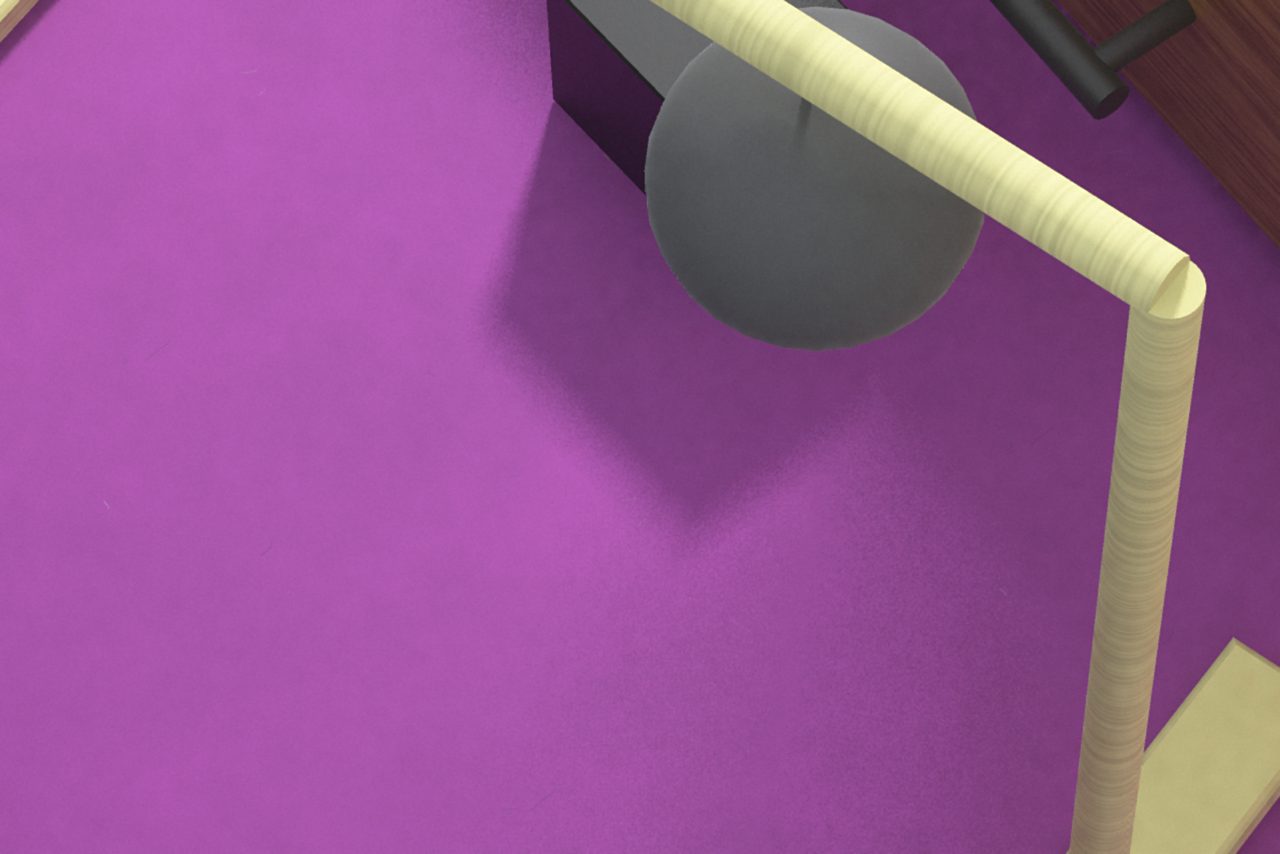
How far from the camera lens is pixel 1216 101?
1.426 m

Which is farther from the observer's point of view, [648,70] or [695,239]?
[648,70]

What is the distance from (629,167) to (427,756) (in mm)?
162

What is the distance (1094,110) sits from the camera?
54.93 inches

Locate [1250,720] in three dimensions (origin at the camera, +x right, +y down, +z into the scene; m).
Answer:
(0.142, 0.068, 1.392)

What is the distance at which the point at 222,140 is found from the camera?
1.483m

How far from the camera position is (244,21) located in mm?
1498

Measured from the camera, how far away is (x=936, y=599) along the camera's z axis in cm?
142.1

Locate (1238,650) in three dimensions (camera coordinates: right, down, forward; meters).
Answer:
(0.140, 0.052, 1.401)

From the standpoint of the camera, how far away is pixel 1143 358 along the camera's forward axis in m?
1.110

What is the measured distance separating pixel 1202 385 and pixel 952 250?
311 millimetres

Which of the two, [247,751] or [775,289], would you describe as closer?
[775,289]

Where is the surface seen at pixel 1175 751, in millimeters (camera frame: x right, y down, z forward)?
(124, 75, 1389)

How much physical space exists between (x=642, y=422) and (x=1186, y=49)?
15.8 cm

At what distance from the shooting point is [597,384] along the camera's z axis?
4.755 feet

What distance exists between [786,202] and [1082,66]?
0.924 ft

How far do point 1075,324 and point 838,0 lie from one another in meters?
0.100

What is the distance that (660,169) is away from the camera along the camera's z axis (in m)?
1.147

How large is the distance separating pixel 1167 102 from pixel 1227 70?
4.5 cm

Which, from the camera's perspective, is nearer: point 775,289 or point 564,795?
point 775,289

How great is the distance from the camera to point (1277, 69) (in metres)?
1.383
